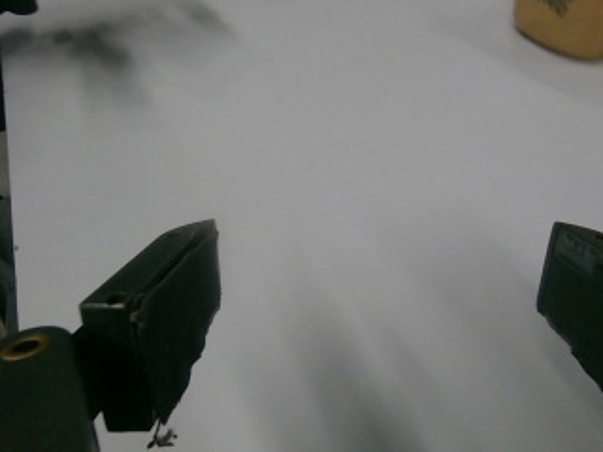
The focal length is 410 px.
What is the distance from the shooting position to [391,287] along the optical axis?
16.4 cm

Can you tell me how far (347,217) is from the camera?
19.2 cm

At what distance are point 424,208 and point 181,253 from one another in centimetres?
13.3

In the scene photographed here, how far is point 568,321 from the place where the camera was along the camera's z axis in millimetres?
78

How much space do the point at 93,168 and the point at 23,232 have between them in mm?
52

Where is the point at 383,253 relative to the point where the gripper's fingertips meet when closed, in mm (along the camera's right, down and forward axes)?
(17, 5, 64)

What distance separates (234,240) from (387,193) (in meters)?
0.077

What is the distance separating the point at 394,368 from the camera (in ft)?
0.470

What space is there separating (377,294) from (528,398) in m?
0.063

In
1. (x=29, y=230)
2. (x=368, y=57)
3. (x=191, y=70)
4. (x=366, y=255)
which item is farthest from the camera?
(x=191, y=70)

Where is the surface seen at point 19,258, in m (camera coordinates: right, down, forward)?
(-0.143, 0.017, 0.221)

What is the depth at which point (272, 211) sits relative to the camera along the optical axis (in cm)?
20.5

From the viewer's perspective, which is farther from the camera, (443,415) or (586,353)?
(443,415)

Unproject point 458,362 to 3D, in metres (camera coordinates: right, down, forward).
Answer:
(0.055, 0.048, 0.139)

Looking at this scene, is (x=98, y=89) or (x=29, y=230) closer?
(x=29, y=230)

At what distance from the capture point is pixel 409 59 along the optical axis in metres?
0.270

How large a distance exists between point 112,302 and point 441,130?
0.641ft

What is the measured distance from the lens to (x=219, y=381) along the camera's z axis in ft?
0.509

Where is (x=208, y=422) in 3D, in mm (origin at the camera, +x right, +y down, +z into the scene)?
(-32, 69, 146)

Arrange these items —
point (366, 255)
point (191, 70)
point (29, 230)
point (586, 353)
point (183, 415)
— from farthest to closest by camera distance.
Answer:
1. point (191, 70)
2. point (29, 230)
3. point (366, 255)
4. point (183, 415)
5. point (586, 353)

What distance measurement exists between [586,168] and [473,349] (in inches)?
4.29

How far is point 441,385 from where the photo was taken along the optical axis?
136mm

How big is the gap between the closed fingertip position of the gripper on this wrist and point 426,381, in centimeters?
5.9

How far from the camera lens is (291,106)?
26.1 cm

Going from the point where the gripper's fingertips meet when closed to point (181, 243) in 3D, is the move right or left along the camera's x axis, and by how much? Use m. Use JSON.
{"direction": "left", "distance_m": 0.043}

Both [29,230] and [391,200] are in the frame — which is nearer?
[391,200]

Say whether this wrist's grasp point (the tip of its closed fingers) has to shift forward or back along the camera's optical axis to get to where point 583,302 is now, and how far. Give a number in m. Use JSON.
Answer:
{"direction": "back", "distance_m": 0.037}
